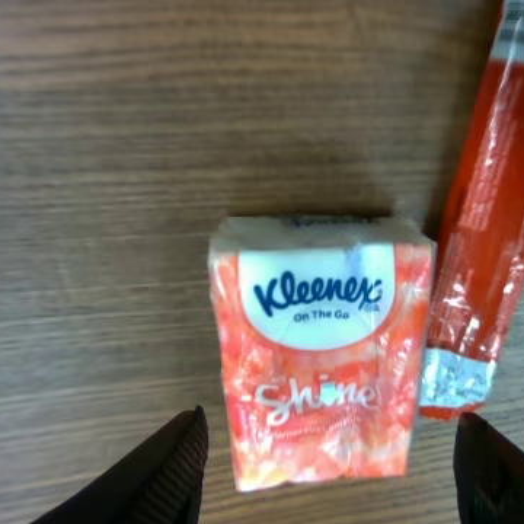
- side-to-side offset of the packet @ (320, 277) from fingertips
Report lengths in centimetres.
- 0.2 cm left
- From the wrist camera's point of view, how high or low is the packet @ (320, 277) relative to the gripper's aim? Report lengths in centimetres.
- 2.5 cm up
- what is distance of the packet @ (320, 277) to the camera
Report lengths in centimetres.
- roughly 10.4 cm
